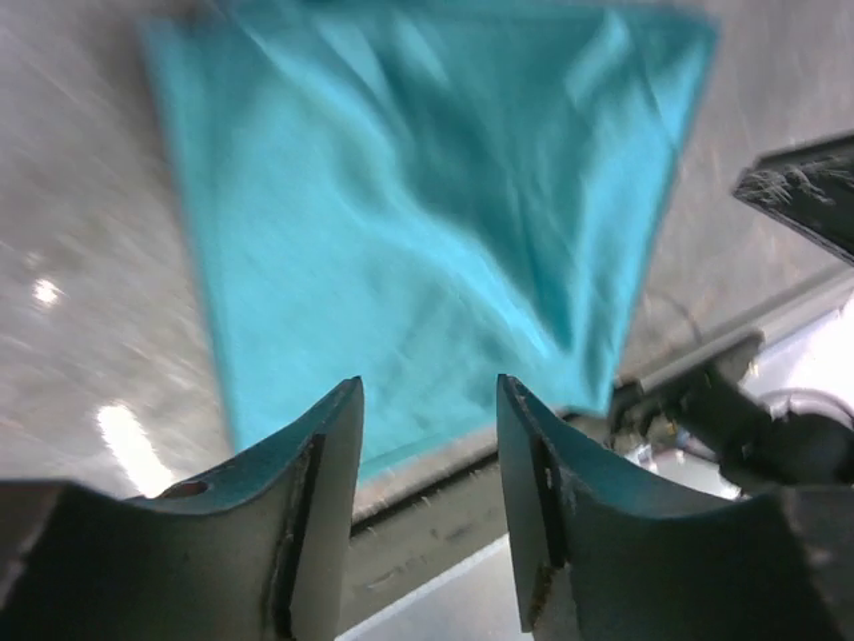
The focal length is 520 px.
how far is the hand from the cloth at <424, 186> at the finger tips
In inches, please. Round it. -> 4
